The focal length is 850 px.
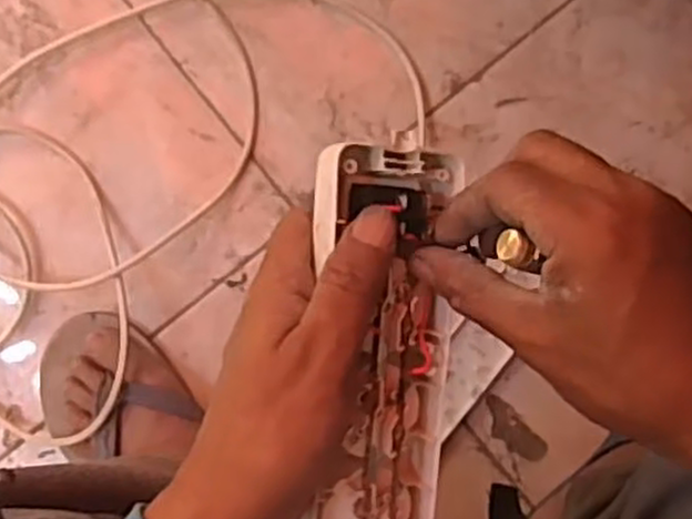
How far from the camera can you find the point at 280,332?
307mm

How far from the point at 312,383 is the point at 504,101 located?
1.525ft

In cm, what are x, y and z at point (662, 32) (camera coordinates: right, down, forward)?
(26.7, -18.9, 71.0)

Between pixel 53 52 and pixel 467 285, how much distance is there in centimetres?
49.3

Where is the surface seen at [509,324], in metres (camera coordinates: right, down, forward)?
(0.060, 0.024, 0.307)

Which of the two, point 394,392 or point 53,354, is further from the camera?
point 53,354

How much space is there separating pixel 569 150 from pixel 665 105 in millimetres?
457

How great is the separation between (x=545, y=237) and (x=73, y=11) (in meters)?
0.53

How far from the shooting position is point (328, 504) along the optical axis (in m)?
0.35

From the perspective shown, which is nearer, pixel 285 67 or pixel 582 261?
pixel 582 261

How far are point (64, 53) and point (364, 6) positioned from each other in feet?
0.78

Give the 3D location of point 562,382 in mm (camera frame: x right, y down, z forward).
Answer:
(78, 44, 298)

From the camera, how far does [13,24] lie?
2.249 feet

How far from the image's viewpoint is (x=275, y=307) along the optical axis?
31.7 cm

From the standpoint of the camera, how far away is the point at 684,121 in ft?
2.34

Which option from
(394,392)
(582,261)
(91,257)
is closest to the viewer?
(582,261)

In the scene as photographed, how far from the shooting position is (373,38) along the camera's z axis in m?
0.70

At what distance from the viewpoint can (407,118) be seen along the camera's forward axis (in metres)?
0.70

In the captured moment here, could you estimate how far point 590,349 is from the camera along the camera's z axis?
28.1 cm

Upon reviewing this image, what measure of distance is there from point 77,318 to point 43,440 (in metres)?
0.10

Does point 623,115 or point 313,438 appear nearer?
point 313,438

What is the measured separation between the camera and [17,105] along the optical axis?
68.8 centimetres

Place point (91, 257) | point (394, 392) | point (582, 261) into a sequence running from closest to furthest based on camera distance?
point (582, 261), point (394, 392), point (91, 257)
